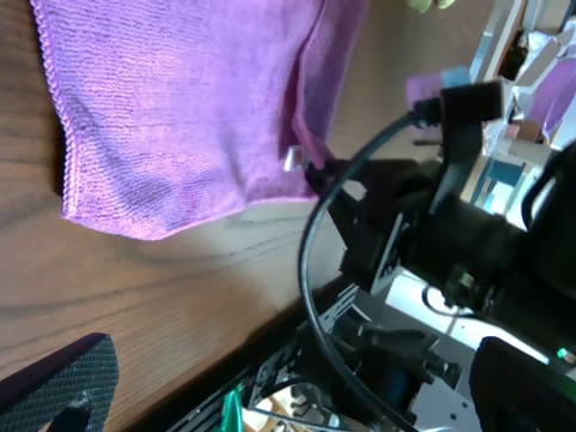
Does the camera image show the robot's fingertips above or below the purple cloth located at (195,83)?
below
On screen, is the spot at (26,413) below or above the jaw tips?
below
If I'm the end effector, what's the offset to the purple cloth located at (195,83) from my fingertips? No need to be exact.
left: 50 millimeters, then up: 45 millimeters, then forward: 147 millimeters
